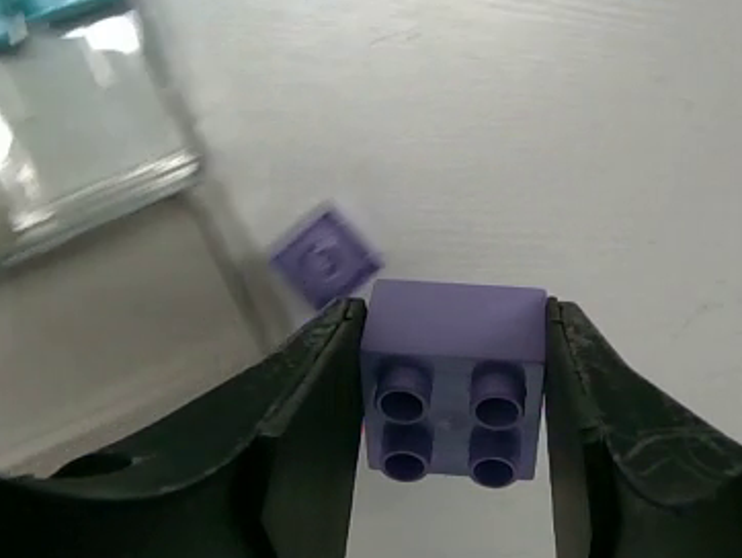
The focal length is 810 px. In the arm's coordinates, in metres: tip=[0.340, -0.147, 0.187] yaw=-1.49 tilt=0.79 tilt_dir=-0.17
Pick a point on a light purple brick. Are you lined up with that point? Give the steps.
Light purple brick: at (454, 394)
Spot straight below the gripper: (455, 317)
Offset right in the image ≈ -0.002 m
Offset up in the image ≈ -0.011 m
Image right, in the arm's axes = (cos(yaw), sin(yaw)) = (cos(-1.49), sin(-1.49)) = (0.081, -0.997)
Image up, in the arm's axes = (-sin(yaw), cos(yaw)) = (0.997, 0.081)
Move = offset right · image right + offset up · image up = -0.002 · (0.081, -0.997) + (-0.011) · (0.997, 0.081) = (-0.011, 0.001) m
Goal = tip + move = (0.340, -0.147) + (-0.011, 0.001) = (0.329, -0.146) m
Length of the move = √((-0.011)² + 0.001²) = 0.011 m
Lined up (within 0.02 m)? 0.011 < 0.02, so yes
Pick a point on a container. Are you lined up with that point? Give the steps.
Container: at (50, 146)
Spot straight below the gripper: (455, 317)
Offset right in the image ≈ -0.115 m
Offset up in the image ≈ 0.029 m
Image right, in the arm's axes = (cos(yaw), sin(yaw)) = (cos(-1.49), sin(-1.49)) = (0.081, -0.997)
Image up, in the arm's axes = (-sin(yaw), cos(yaw)) = (0.997, 0.081)
Move = offset right · image right + offset up · image up = -0.115 · (0.081, -0.997) + 0.029 · (0.997, 0.081) = (0.020, 0.117) m
Goal = tip + move = (0.340, -0.147) + (0.020, 0.117) = (0.360, -0.030) m
Length of the move = √(0.020² + 0.117²) = 0.119 m
Lined up (within 0.02 m)? 0.119 ≥ 0.02, so no
